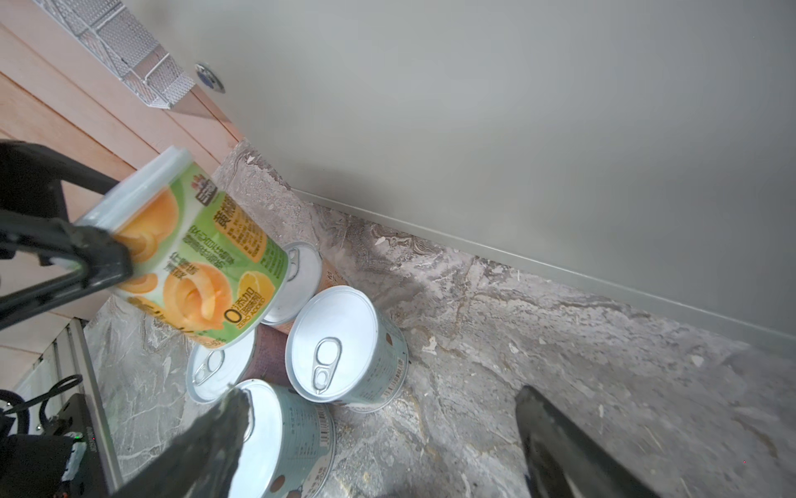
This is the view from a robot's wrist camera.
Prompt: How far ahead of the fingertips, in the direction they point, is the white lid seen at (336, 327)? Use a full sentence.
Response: Moving straight along its axis, the tool tip reaches the level of the white lid seen at (336, 327) after 0.091 m.

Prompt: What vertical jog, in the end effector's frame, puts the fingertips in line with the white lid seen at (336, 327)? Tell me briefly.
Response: It's 0.052 m down in the gripper's frame.

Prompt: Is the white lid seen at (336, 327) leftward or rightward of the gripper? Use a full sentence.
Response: The lateral correction needed for the white lid seen at (336, 327) is to the left.

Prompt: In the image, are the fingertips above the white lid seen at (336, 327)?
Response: No.

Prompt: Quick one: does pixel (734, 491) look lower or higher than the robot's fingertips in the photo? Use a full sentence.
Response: In the photo, pixel (734, 491) appears lower than the robot's fingertips.

